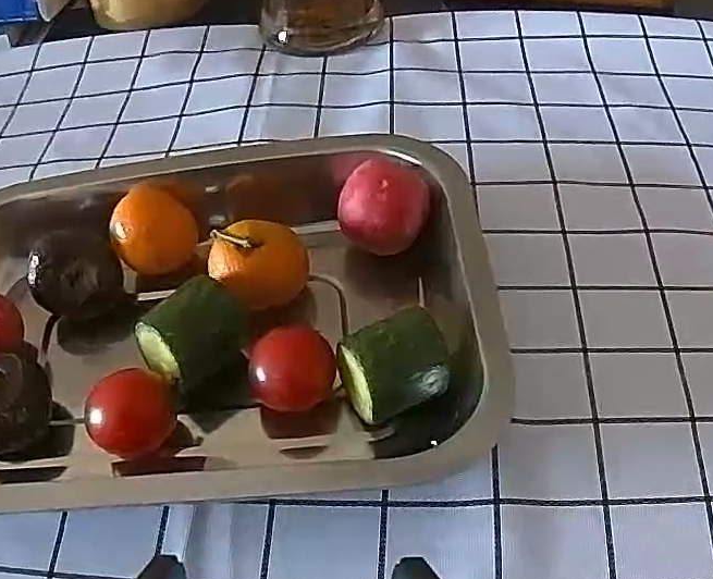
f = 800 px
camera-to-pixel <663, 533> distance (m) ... 0.273
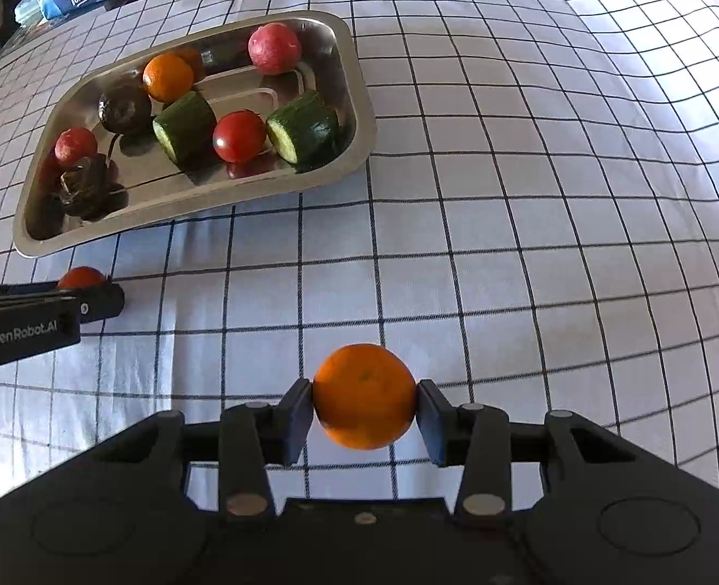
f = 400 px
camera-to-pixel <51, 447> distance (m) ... 0.182
